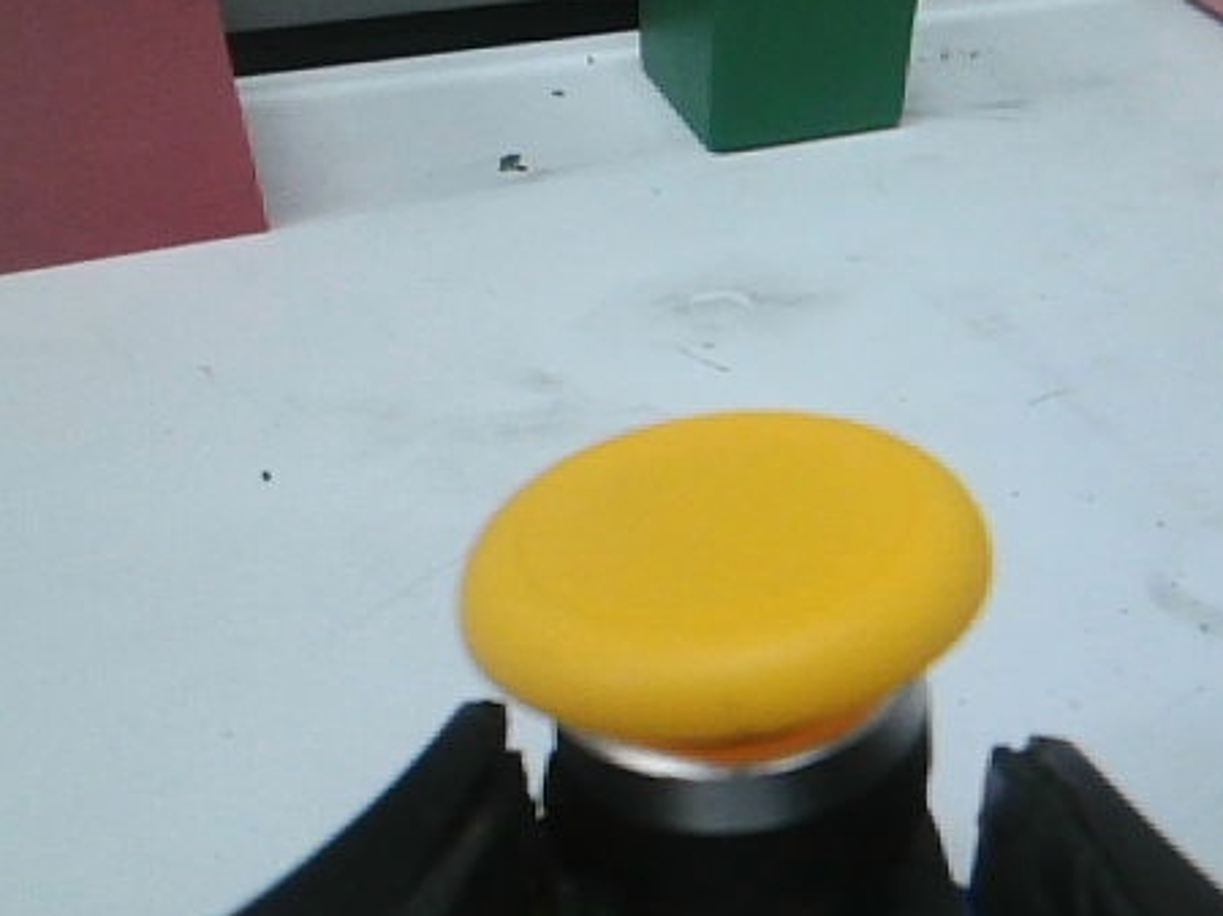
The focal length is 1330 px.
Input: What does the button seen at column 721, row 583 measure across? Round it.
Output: 4cm
